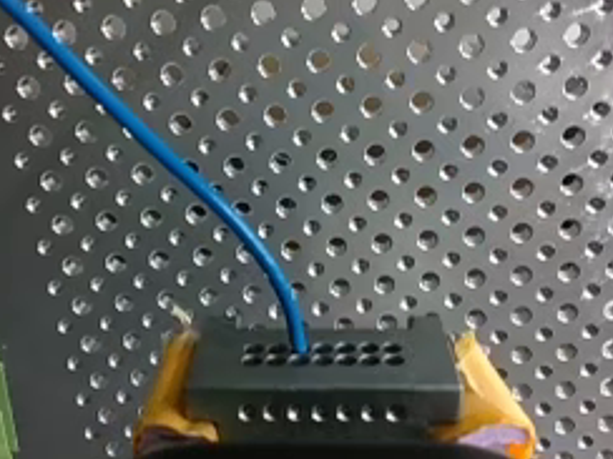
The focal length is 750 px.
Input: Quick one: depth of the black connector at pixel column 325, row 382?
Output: The depth is 0.114 metres.
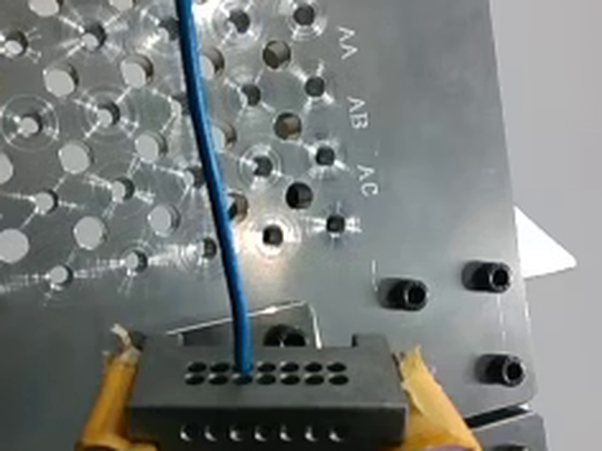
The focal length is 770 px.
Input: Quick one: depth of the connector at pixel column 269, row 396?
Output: The depth is 0.111 metres.
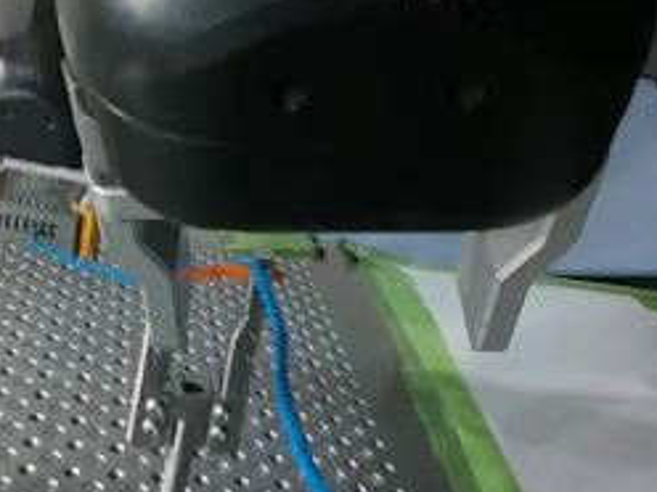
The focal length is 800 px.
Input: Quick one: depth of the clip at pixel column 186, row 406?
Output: The depth is 0.221 metres.
